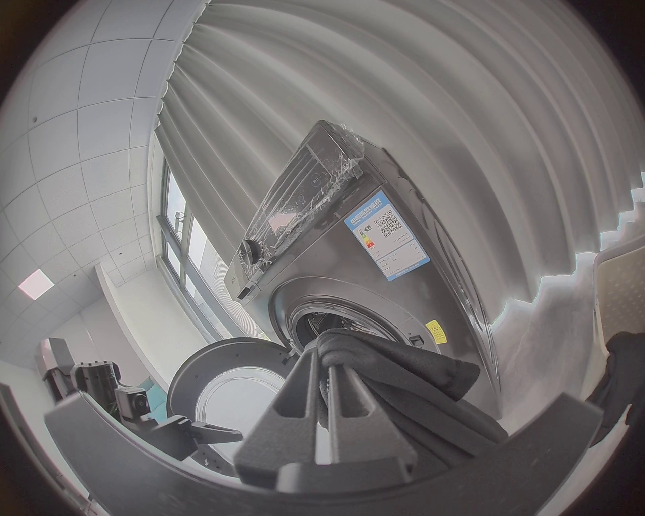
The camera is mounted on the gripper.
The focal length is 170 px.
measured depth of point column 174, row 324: 2734 mm
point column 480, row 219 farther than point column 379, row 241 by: 264 mm
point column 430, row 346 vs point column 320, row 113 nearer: Point column 430, row 346
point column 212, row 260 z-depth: 1990 mm
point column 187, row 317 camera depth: 2976 mm
